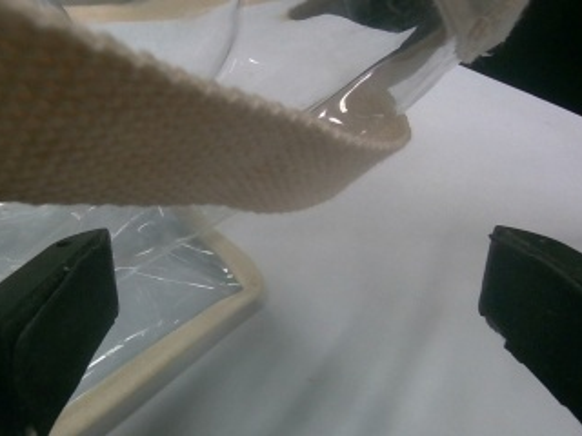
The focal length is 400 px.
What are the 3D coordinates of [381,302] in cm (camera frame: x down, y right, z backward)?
(4.2, 4.4, -19.8)

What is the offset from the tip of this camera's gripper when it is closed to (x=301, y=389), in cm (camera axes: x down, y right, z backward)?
(6.0, 0.3, -4.0)

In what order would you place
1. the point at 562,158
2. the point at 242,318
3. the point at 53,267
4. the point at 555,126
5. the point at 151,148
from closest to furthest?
the point at 151,148 → the point at 53,267 → the point at 242,318 → the point at 562,158 → the point at 555,126

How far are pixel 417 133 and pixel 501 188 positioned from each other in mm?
83

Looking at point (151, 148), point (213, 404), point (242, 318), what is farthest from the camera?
point (242, 318)

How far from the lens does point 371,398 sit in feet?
0.52

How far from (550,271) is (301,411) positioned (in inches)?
4.07

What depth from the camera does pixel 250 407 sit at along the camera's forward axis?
142 millimetres

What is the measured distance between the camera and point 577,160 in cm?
41.1

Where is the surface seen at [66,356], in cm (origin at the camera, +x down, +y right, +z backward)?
(2.5, -4.0, -6.6)

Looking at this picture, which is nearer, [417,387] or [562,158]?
[417,387]

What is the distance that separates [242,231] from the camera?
0.686 feet

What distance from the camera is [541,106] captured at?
52.2cm

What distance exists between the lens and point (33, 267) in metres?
0.07

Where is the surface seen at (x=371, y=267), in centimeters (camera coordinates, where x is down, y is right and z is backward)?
(2.7, 4.3, -21.5)

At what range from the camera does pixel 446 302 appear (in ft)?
0.69

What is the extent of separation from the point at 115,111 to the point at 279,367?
0.458 ft

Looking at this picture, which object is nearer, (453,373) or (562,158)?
(453,373)

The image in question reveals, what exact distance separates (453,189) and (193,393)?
23.9 cm

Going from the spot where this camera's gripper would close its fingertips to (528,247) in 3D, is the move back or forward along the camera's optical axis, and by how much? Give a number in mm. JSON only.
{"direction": "back", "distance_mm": 31}

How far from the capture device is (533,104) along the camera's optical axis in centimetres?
51.9

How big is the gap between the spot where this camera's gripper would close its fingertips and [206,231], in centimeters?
9.5

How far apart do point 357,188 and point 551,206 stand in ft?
0.55

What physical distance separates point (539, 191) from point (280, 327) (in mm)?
272

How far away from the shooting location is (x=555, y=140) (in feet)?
1.44

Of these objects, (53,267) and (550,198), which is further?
(550,198)

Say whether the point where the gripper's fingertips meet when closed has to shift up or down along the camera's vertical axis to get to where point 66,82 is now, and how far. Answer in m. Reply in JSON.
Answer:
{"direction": "up", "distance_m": 0.018}
